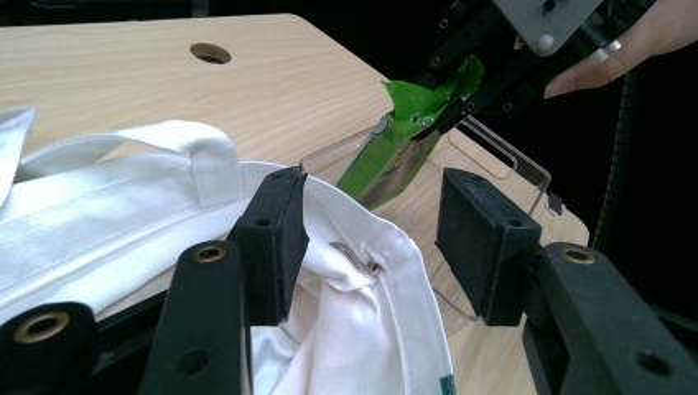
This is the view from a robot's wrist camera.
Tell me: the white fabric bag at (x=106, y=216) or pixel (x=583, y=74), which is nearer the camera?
the white fabric bag at (x=106, y=216)
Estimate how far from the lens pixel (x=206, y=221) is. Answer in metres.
0.204 metres
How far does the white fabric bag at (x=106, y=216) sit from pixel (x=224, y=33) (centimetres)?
40.5 centimetres
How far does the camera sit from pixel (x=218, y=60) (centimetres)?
44.5 centimetres
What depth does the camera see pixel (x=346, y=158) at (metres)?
0.407 metres
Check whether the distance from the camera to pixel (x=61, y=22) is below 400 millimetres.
nope
